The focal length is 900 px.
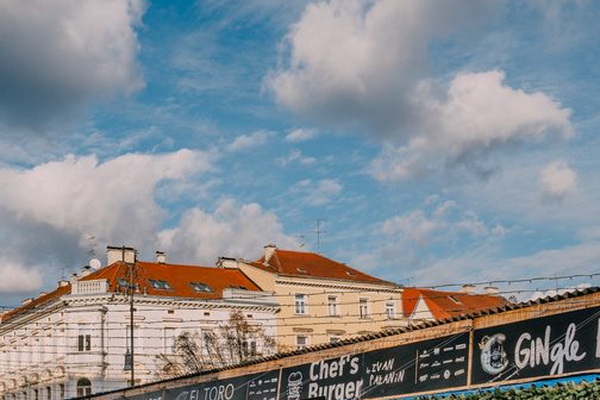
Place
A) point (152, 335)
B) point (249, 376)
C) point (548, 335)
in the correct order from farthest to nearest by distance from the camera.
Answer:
1. point (152, 335)
2. point (249, 376)
3. point (548, 335)

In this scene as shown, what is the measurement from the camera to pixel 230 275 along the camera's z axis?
65.9 meters

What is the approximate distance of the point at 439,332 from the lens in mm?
16032

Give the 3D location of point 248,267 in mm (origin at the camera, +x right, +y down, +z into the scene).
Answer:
(-3810, 4959, 65678)

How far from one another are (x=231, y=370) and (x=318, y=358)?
3.73m

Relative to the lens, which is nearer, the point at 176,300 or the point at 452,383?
the point at 452,383

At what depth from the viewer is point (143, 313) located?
57.2m

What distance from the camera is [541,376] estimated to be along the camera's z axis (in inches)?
512

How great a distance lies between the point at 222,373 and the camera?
2162 centimetres

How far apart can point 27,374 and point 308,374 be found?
46.9 metres

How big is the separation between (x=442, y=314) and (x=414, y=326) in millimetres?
47444

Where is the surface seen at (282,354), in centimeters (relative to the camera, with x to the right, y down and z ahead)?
(-39, 348, 2011)

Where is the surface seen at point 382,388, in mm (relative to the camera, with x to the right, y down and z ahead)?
(1424, 3261, 15486)

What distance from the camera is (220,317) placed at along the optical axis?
192ft

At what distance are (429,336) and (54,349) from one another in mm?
45468

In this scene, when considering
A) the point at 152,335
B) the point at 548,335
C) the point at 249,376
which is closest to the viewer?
the point at 548,335

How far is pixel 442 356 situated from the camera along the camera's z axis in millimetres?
14805

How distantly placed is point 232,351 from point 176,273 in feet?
36.3

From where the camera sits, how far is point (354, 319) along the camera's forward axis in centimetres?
6249

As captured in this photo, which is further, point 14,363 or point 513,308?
point 14,363

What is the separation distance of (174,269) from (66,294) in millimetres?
8595

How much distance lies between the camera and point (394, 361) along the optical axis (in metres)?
15.5

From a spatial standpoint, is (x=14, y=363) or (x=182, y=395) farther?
(x=14, y=363)
